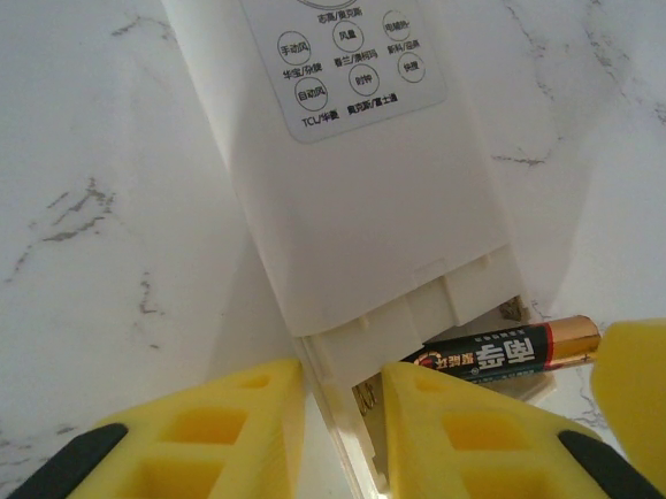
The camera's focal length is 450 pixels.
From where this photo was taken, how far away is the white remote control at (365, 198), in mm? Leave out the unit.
83

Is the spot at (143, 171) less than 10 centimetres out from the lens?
yes

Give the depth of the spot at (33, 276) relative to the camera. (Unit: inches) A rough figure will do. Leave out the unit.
3

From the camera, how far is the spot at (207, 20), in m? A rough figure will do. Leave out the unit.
0.07

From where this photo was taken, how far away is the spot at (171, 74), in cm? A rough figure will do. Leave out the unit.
9

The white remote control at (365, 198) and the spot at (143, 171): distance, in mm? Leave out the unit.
43

